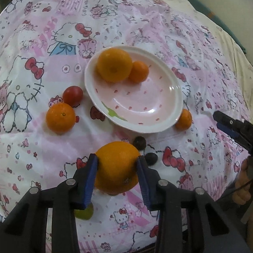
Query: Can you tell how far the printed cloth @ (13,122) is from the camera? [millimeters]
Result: 125 mm
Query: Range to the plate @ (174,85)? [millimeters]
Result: 257 mm
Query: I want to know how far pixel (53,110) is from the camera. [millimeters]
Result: 146 mm
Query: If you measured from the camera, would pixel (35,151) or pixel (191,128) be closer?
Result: pixel (35,151)
